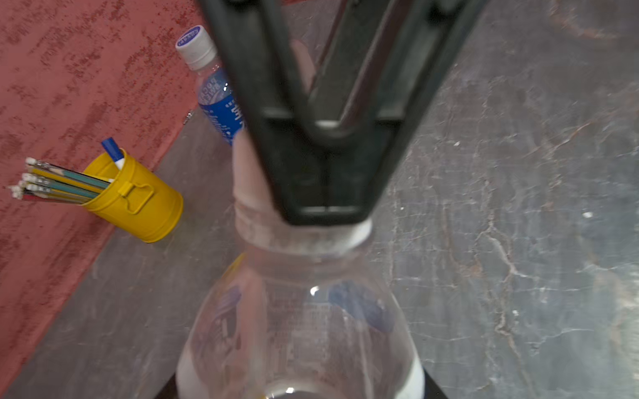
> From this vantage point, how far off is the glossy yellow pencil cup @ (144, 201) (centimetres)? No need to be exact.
38 cm
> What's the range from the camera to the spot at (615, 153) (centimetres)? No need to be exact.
27 cm
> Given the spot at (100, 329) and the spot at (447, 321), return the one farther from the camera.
the spot at (100, 329)
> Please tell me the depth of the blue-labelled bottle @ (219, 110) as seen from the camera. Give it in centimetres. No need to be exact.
26 cm
